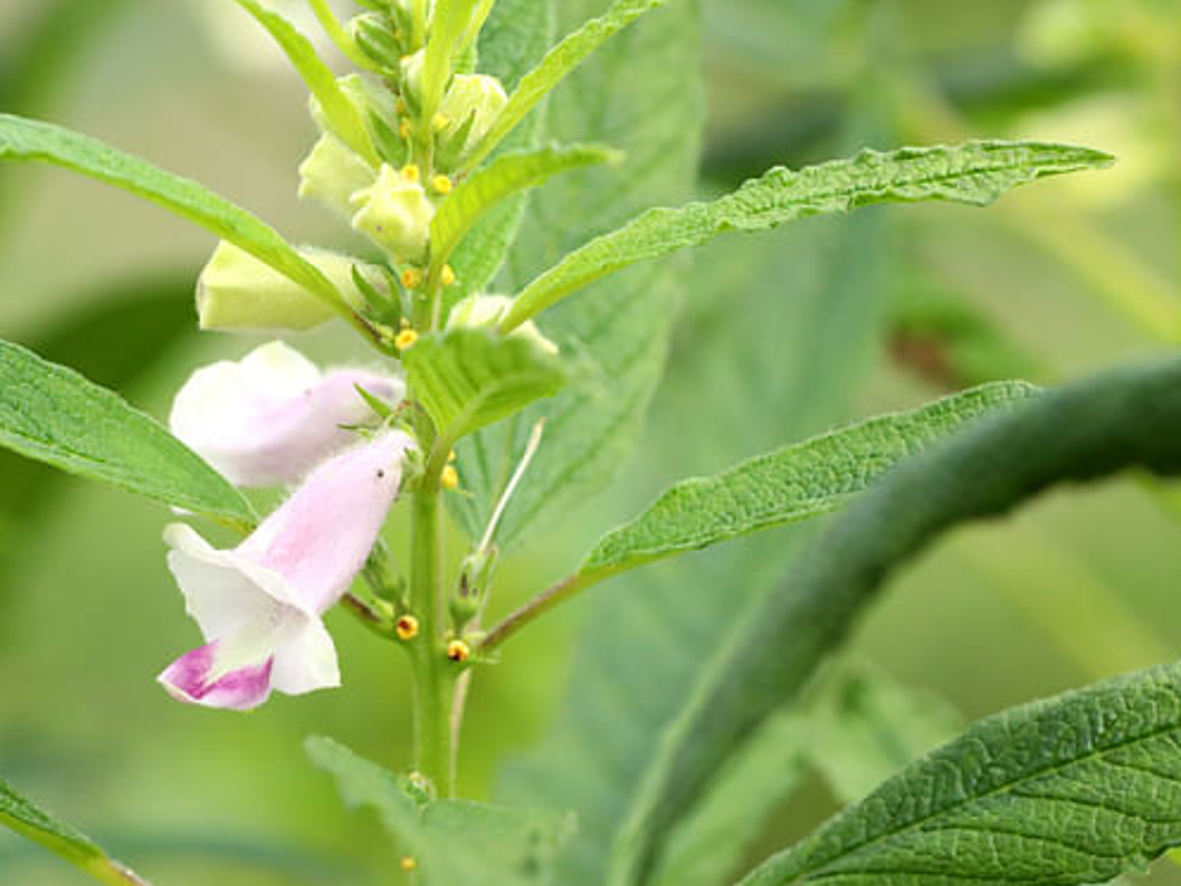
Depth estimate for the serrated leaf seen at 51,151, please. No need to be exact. 27cm
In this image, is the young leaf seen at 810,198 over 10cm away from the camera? Yes
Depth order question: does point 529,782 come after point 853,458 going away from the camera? Yes
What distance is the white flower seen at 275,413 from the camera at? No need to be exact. 32cm
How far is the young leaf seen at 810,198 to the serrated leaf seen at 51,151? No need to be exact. 7cm
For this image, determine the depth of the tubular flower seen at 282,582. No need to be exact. 30cm
